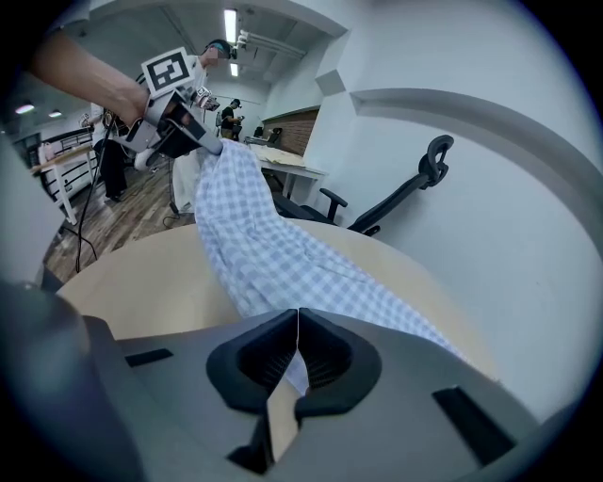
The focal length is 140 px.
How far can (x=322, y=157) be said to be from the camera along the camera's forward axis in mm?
1283

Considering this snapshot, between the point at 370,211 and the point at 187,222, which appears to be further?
the point at 187,222

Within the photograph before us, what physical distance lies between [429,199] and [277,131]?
3397 mm

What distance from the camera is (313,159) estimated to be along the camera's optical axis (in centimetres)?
138.2

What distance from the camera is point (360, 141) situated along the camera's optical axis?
3.155 feet

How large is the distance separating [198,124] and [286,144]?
2893 millimetres

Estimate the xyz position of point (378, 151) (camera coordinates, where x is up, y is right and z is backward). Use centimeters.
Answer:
(62.1, 55.6, -83.9)

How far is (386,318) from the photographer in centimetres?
17.4

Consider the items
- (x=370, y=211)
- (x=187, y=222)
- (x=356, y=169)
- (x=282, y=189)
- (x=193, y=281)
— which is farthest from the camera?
(x=282, y=189)

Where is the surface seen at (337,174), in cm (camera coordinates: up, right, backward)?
(58.5, 34.9, -120.8)

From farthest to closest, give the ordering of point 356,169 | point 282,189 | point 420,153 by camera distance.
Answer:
point 282,189 > point 356,169 > point 420,153

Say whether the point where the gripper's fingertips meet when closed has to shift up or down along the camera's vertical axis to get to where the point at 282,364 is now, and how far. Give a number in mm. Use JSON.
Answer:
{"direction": "down", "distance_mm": 38}

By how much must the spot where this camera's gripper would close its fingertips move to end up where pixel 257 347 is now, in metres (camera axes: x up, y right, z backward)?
(-0.002, -0.014, 0.046)

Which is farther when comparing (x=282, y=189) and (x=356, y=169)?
(x=282, y=189)

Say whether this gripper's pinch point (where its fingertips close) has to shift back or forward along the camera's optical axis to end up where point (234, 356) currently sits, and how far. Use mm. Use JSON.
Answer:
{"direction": "back", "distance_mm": 61}

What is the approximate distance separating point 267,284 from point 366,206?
995 millimetres

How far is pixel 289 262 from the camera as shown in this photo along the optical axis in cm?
18.8

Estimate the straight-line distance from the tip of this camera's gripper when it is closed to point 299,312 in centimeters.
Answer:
1.1

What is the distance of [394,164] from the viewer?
0.752 metres

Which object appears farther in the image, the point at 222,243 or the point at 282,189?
the point at 282,189

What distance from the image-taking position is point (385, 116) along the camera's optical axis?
73.8cm

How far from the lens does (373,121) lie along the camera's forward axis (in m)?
0.831

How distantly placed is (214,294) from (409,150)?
1.090 metres

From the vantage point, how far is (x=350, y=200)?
109.3cm

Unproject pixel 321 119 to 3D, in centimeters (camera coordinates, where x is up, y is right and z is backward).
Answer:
(122.5, 22.9, -119.7)

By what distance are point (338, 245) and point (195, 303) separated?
0.889 ft

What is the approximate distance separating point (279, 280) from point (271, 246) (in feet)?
0.180
